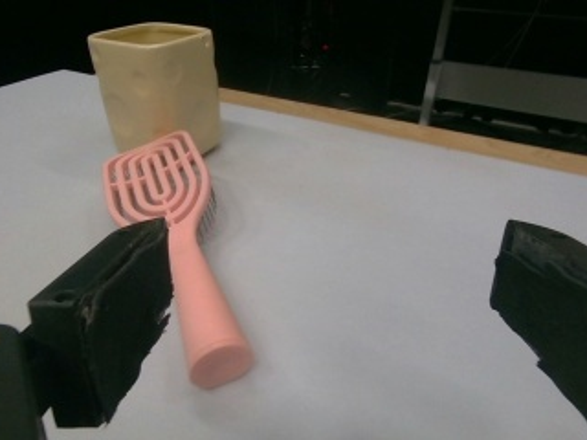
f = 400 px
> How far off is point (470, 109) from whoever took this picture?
190.0 centimetres
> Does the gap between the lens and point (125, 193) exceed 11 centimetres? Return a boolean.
True
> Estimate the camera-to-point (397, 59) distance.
165.6 centimetres
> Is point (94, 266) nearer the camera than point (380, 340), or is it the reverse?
Point (94, 266)
